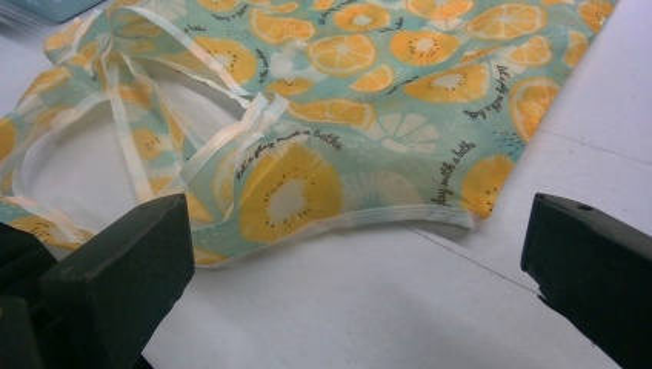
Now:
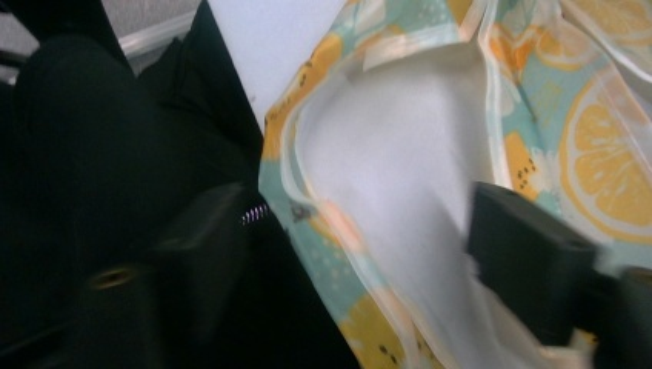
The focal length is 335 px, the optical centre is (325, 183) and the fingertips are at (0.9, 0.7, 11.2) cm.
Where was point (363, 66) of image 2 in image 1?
[53, 132]
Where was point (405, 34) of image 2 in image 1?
[73, 107]
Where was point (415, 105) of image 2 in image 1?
[100, 142]
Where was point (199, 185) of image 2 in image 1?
out of view
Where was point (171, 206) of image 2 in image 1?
out of view
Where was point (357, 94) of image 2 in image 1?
[64, 150]
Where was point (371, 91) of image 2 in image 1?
[72, 145]
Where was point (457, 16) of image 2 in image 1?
[101, 87]
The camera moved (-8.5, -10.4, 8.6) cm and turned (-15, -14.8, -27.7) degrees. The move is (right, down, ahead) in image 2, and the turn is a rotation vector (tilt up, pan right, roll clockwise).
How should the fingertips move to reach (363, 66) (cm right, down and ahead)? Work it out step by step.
Match in image 1: (53, 132)
Lens distortion: small
Without the rotation = (53, 132) rotated by (15, 14.8, 27.7) degrees = (220, -47)
Disparity in x = 220 − 363 = -143 px
Pixels from centre = 220 − 325 = -105 px
Depth = (focal length × move right − pixels from centre × move ahead) ÷ disparity = (335 × (-8.5) − (-105) × 8.6) ÷ (-143) = (-2847.5 − (-903)) ÷ (-143) = -1944.5 ÷ (-143) = 13.6 cm
Right of the camera = (x − centre x) × depth ÷ focal length = (363 − 325) × 13.6 ÷ 335 = 1.5 cm
Down from the camera = (y − centre y) × depth ÷ focal length = (66 − 183) × 13.6 ÷ 335 = -4.7 cm
From the fingertips = (right, down, depth) − fingertips = (1.5, -4.7, 13.6) − (0.9, 0.7, 11.2) = (0.6, -5.4, 2.4) cm
If I closed now, would that point be between the fingertips? no
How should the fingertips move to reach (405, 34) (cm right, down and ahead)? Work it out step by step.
Match in image 1: (73, 107)
Lens distortion: small
Without the rotation = (73, 107) rotated by (15, 14.8, 27.7) degrees = (244, -66)
Disparity in x = 244 − 405 = -161 px
Pixels from centre = 244 − 325 = -81 px
Depth = (focal length × move right − pixels from centre × move ahead) ÷ disparity = (335 × (-8.5) − (-81) × 8.6) ÷ (-161) = (-2847.5 − (-696.6)) ÷ (-161) = -2150.9 ÷ (-161) = 13.4 cm
Right of the camera = (x − centre x) × depth ÷ focal length = (405 − 325) × 13.4 ÷ 335 = 3.2 cm
Down from the camera = (y − centre y) × depth ÷ focal length = (34 − 183) × 13.4 ÷ 335 = -6.0 cm
From the fingertips = (right, down, depth) − fingertips = (3.2, -6.0, 13.4) − (0.9, 0.7, 11.2) = (2.3, -6.7, 2.2) cm
If I closed now, would that point be between the fingertips? no
